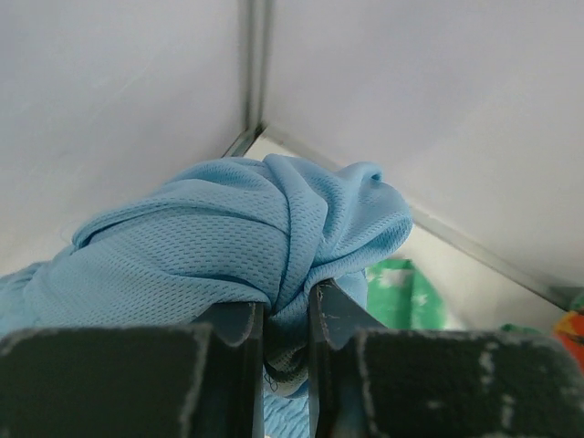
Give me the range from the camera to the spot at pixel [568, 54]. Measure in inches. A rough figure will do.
11
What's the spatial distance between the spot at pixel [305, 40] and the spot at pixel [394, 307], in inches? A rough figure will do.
14
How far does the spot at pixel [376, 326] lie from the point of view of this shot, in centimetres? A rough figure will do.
8
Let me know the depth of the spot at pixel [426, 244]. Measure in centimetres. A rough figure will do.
55
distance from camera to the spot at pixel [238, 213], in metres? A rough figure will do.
0.10
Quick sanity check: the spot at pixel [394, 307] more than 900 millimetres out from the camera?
no
